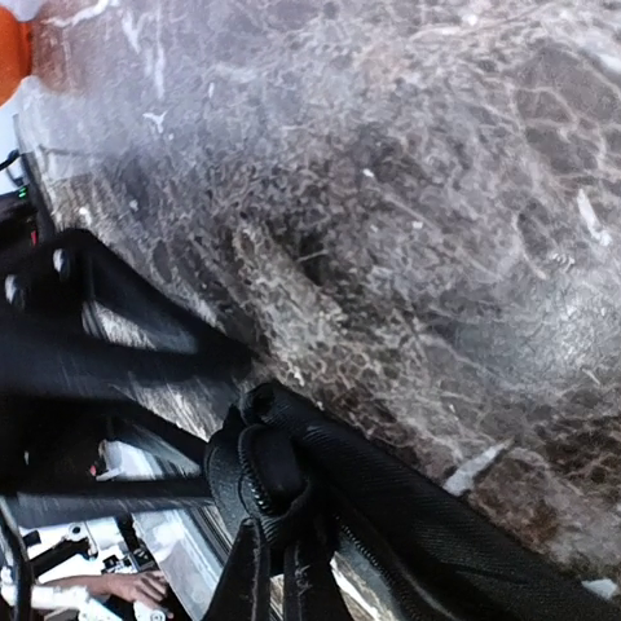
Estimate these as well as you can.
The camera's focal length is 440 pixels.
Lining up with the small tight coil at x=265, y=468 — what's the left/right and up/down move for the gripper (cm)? left by 0.2, up by 2.0
